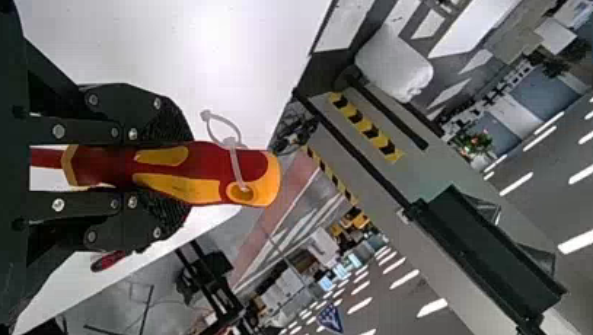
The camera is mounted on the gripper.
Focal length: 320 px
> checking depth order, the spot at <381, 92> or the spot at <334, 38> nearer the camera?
The spot at <334, 38>
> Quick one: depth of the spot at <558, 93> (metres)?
10.40 m
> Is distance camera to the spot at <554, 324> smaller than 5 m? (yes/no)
Yes
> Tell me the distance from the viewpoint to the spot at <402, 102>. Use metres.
2.71 m
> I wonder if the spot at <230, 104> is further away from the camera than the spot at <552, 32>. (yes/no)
No
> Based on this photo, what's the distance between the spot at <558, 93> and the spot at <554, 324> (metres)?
11.31 m
